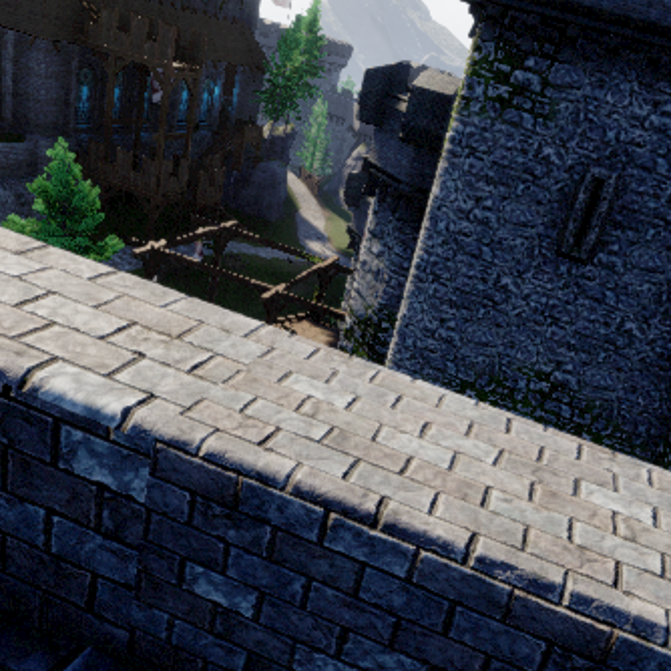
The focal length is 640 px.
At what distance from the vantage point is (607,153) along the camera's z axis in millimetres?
15162

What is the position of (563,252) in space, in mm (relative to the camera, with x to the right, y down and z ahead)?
(6014, -2212, 16122)

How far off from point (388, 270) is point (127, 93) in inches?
1307

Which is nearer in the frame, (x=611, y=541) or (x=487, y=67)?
(x=611, y=541)

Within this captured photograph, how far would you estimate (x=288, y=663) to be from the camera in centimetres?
220

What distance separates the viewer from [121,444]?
2152 mm

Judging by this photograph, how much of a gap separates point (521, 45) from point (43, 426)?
1576cm

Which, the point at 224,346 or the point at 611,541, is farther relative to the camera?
the point at 224,346

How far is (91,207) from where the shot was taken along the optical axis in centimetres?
2833

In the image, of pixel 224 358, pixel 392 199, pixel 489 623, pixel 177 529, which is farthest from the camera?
pixel 392 199

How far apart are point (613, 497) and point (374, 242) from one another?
885 inches

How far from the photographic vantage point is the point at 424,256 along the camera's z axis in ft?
58.9

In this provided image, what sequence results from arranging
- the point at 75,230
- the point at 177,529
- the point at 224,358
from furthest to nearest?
the point at 75,230
the point at 224,358
the point at 177,529

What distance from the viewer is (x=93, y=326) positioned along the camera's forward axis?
8.57ft

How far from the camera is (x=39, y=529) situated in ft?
7.98

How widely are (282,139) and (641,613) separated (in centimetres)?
6896

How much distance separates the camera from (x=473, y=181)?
1668 cm

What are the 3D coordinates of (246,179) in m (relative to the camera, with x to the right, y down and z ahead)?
(-8.08, -14.92, 62.27)

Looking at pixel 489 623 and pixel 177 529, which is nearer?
pixel 489 623

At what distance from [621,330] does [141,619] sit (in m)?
16.4

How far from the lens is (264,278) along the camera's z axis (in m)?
48.5

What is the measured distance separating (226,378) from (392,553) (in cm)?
92

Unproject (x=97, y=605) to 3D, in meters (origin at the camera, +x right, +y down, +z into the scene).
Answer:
(-0.82, 0.95, 2.45)
